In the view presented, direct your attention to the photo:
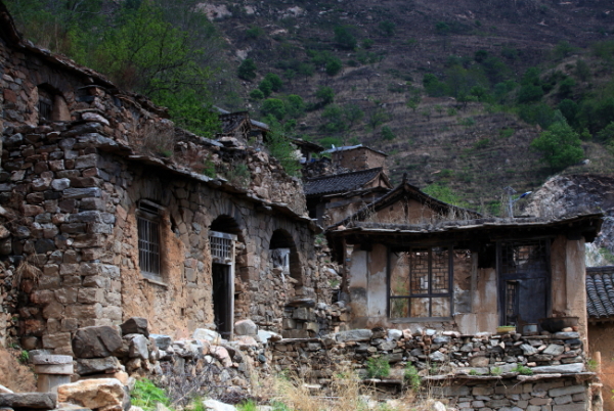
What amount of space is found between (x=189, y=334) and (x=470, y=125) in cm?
4936

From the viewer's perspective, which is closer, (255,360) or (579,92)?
(255,360)

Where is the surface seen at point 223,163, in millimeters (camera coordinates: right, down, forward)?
(-1772, -903, 17938)

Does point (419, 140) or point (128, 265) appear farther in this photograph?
point (419, 140)

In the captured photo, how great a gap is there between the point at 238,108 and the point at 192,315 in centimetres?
4095

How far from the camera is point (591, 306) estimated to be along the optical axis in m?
20.3

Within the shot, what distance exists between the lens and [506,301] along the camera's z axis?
730 inches

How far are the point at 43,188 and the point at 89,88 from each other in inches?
132

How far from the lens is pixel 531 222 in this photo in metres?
16.2

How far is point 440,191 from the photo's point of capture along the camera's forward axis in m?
44.2

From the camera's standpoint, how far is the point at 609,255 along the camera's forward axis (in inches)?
1489

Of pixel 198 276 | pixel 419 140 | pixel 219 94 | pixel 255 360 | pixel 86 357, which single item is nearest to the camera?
pixel 86 357

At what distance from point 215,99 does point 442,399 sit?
31249 mm

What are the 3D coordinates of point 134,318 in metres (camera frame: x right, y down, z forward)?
(-1.95, 1.28, 9.54)

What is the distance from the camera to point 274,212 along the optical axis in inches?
712

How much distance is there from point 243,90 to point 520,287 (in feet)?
164

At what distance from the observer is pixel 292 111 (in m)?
65.8

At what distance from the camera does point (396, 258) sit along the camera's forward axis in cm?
1898

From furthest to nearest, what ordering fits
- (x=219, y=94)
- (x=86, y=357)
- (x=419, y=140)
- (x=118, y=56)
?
1. (x=419, y=140)
2. (x=219, y=94)
3. (x=118, y=56)
4. (x=86, y=357)

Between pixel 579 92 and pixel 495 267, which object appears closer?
pixel 495 267

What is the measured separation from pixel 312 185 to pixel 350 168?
610 centimetres

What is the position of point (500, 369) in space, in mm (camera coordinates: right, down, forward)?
(3206, 2715, 13953)

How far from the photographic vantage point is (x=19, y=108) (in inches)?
567
